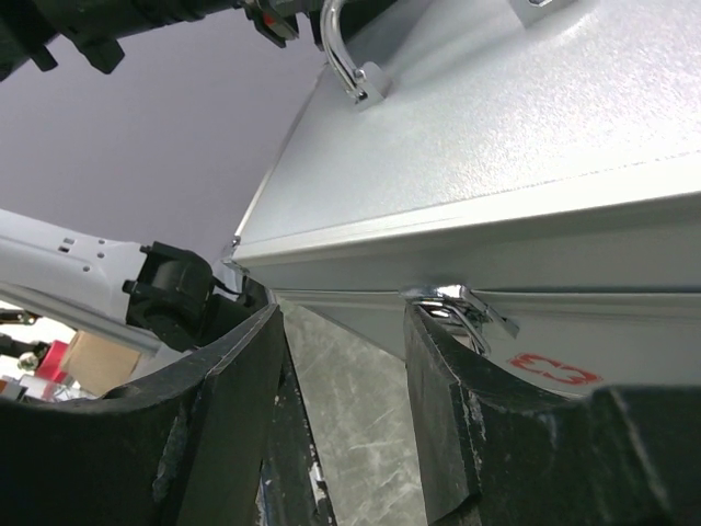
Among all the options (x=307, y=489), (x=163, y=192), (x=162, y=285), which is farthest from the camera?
(x=163, y=192)

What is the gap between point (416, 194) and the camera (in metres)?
0.127

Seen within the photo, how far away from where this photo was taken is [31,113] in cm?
57.5

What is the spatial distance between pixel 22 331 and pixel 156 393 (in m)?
1.428

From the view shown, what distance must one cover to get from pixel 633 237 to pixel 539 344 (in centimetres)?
8.3

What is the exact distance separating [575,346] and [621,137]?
0.085 metres

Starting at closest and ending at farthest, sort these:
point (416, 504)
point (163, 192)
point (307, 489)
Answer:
point (416, 504) < point (307, 489) < point (163, 192)

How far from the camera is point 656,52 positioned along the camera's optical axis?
0.086 metres

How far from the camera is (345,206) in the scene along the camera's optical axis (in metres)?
0.156

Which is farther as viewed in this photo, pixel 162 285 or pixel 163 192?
pixel 163 192

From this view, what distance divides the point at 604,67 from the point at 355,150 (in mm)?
97

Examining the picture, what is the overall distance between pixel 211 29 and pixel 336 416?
54.1 cm

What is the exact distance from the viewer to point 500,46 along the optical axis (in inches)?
5.32

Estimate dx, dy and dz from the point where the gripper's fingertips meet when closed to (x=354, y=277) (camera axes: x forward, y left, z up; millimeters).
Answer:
(18, -4, 12)

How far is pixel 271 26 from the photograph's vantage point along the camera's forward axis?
21.6 centimetres

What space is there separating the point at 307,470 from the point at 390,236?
277 mm

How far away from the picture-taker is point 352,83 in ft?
0.612

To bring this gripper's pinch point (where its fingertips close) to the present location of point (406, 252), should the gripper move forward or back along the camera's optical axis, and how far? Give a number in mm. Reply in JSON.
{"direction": "back", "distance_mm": 20}

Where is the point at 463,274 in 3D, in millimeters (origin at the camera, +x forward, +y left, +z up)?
(127, -31, -4)

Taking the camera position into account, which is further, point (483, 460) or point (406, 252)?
point (406, 252)

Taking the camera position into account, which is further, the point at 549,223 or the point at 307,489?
the point at 307,489

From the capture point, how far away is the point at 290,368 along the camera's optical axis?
427 mm

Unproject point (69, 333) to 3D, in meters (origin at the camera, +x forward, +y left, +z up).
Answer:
(1.202, 0.815, -0.206)

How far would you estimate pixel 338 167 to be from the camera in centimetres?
17.8

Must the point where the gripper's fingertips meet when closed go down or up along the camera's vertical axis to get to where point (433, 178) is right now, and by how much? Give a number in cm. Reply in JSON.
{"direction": "up", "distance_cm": 4.2}

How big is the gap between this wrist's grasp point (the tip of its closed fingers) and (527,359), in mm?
85

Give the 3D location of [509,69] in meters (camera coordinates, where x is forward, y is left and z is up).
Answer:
(0.124, -0.044, 0.055)
